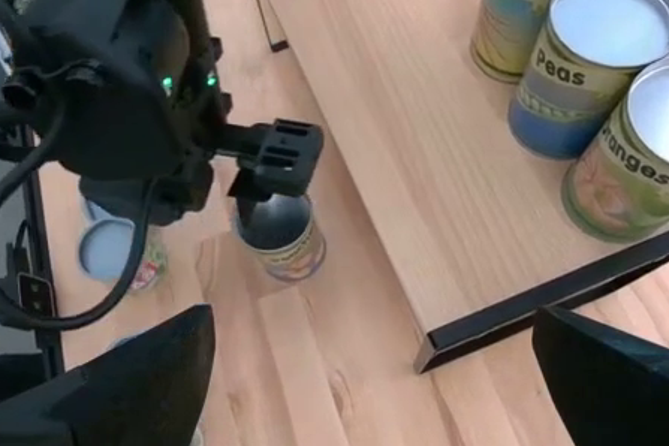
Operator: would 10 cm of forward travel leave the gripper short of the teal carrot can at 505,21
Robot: Yes
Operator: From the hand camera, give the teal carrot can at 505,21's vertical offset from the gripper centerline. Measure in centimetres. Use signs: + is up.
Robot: 7.8
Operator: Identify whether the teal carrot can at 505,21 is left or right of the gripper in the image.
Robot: right
